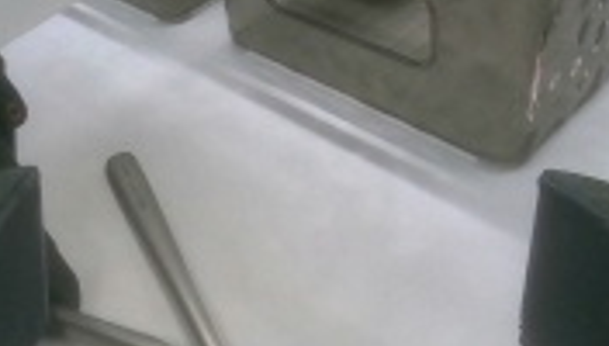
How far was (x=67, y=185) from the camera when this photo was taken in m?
0.290

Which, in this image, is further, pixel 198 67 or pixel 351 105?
pixel 198 67

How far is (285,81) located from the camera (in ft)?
1.076

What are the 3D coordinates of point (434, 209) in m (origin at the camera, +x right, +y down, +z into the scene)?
(0.044, 0.013, 0.267)

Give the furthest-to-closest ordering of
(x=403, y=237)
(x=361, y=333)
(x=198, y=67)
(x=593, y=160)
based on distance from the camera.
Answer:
(x=198, y=67) > (x=593, y=160) > (x=403, y=237) > (x=361, y=333)

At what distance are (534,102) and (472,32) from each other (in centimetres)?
3.3

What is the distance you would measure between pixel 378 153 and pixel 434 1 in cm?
6.4

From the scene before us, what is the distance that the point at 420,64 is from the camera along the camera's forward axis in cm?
27.2

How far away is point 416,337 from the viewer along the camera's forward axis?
0.229 m

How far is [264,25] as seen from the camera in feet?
1.063

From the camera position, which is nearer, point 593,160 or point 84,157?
point 593,160

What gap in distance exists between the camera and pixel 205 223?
27.0cm

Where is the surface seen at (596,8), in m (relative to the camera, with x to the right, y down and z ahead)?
(0.096, -0.055, 0.262)

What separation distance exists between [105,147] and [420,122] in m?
0.126

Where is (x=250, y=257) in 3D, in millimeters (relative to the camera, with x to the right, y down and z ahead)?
(-19, 29, 257)

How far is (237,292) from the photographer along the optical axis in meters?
0.245

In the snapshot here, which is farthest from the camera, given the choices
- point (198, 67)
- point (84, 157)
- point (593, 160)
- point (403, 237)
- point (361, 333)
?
point (198, 67)

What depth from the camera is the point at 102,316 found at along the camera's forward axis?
242mm

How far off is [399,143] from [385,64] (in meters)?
0.031

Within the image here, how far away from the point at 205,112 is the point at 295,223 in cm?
7.7

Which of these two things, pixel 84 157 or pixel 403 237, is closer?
pixel 403 237

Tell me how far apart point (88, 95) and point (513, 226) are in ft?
0.622

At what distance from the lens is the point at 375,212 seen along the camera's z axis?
0.268 m
